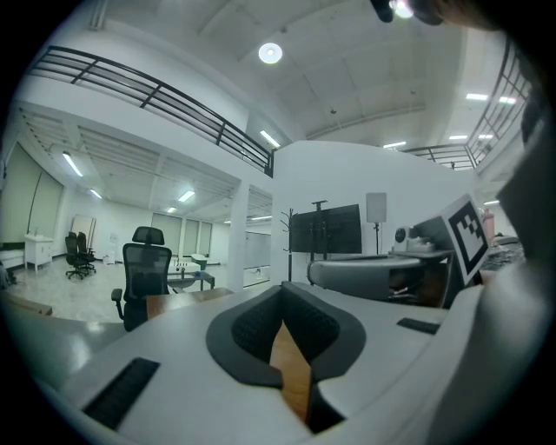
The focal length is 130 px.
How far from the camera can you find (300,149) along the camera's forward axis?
2.949 m

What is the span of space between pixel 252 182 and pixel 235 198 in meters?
0.510

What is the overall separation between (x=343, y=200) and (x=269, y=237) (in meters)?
2.261

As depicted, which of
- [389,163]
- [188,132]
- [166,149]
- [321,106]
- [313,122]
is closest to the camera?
[166,149]

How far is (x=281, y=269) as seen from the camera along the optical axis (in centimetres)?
262.9

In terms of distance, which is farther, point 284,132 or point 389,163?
point 284,132

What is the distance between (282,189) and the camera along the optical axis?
3053 millimetres

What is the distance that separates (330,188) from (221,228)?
543.0 centimetres

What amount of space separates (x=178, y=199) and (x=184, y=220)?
2.547 m

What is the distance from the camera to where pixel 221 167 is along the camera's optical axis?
6.900ft

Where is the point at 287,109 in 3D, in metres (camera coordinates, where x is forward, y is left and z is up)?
(4.329, -0.331, 4.451)

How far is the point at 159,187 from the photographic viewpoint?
2832 mm

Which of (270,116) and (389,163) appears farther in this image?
(270,116)

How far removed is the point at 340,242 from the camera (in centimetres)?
178.0

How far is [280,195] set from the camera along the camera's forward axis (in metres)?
3.067

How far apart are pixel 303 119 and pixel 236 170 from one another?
453.7 cm

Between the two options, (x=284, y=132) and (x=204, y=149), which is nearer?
(x=204, y=149)

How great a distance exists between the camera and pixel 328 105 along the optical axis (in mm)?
3898

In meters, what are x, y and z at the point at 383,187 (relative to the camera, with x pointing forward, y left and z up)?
(1.814, -1.724, 0.560)

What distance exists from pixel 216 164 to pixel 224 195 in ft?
5.601

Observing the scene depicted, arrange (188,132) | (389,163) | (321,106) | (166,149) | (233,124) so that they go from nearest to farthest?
(166,149) → (188,132) → (389,163) → (233,124) → (321,106)

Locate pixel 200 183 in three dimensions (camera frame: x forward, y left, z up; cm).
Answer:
(301.0, 204.0, 95.6)

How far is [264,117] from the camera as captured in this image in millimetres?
3498
